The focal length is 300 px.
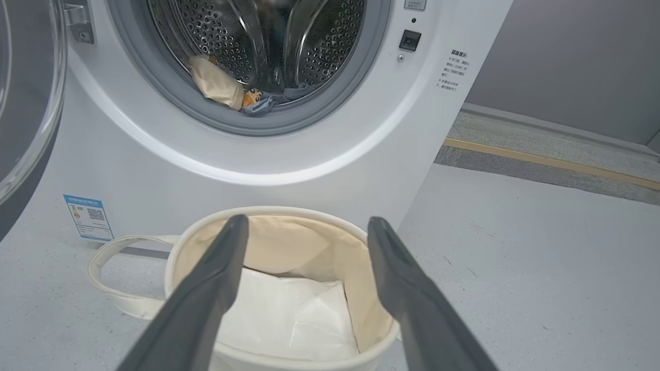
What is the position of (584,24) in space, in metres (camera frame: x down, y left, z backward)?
(-0.687, -1.084, -1.270)

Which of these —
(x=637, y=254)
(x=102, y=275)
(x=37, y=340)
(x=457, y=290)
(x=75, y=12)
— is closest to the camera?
(x=75, y=12)

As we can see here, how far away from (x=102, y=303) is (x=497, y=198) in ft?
3.921

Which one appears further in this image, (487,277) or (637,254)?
(637,254)

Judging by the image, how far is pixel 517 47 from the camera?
1.341 meters

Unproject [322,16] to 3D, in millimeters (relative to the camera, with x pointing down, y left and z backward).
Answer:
(-358, 15, -640)

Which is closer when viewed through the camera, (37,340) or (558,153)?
(37,340)

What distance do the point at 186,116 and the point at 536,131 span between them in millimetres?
1595

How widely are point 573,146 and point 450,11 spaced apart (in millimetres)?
1453

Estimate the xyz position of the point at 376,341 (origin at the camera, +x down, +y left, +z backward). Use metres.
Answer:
(0.194, -0.057, -0.368)

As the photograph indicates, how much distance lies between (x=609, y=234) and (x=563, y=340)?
65.0 cm

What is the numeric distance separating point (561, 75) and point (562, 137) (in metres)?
0.290

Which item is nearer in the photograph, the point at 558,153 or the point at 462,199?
the point at 462,199

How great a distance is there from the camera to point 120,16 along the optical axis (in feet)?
1.129

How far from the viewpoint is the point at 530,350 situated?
2.052ft

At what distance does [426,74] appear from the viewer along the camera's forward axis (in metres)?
0.388

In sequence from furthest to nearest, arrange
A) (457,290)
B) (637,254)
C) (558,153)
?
(558,153) > (637,254) > (457,290)

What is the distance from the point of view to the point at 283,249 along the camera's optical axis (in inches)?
20.32

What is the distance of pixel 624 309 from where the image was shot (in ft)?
2.565

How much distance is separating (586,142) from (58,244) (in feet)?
6.844

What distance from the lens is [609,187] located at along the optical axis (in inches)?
51.12

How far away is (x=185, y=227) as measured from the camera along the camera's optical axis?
0.536 metres

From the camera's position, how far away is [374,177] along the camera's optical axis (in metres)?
0.479
